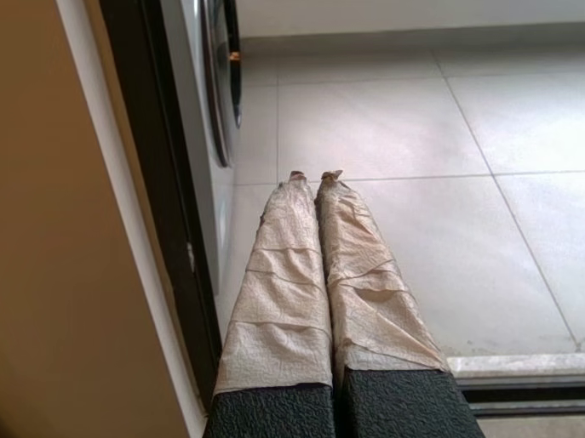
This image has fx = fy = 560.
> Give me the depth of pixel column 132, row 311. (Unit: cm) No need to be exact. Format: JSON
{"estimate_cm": 63}
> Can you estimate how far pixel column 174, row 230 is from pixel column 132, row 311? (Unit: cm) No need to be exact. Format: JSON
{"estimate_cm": 11}
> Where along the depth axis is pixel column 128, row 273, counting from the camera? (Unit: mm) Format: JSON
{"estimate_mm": 593}
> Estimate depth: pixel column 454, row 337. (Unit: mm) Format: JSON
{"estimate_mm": 1182}
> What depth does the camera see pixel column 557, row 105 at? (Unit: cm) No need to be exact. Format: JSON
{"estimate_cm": 190}
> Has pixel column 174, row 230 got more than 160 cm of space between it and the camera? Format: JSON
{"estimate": false}
